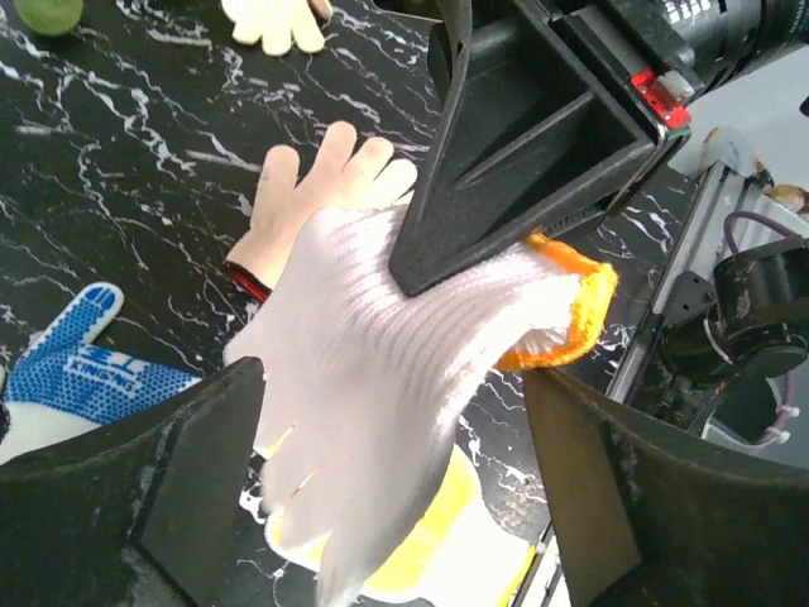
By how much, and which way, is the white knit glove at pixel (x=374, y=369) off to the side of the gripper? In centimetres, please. It's 0.5 centimetres left.
